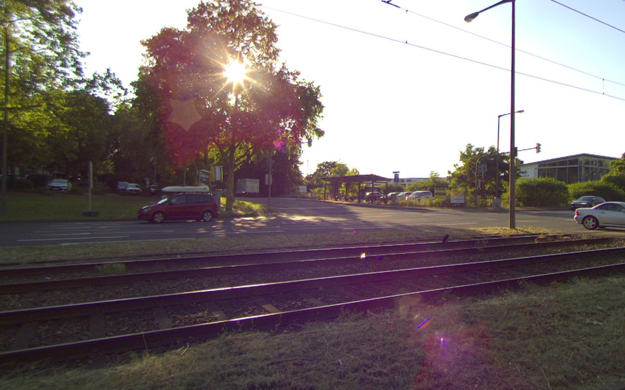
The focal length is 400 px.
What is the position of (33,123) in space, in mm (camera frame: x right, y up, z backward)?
(-19337, 4771, -28412)

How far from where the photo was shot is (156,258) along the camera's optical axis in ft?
28.8

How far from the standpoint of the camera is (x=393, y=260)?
29.0 ft

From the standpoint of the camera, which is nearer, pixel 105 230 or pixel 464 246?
pixel 464 246

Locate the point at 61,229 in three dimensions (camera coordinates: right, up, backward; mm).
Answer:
(-9868, -1293, -16096)

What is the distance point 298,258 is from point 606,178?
7088 centimetres

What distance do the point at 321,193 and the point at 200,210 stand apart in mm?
43032

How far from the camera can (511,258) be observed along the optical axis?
918 cm

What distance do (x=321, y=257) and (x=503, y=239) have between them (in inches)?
322

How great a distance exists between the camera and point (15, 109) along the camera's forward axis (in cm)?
2389

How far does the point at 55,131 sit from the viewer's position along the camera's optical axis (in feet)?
89.0

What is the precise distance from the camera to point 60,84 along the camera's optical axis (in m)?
28.6

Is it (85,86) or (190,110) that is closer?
(85,86)

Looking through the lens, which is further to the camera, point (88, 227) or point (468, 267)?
point (88, 227)

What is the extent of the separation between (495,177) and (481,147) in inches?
153

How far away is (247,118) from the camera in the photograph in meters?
38.2

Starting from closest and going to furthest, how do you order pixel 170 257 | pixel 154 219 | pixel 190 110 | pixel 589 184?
1. pixel 170 257
2. pixel 154 219
3. pixel 190 110
4. pixel 589 184

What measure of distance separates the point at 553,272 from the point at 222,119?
34214 mm

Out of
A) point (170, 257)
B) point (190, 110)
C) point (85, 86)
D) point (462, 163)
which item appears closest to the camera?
point (170, 257)

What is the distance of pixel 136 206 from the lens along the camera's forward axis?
28406 millimetres

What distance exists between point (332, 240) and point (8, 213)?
21176mm

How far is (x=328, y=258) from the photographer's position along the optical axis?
9012mm

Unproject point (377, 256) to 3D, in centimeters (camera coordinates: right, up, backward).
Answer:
(154, -140, -941)
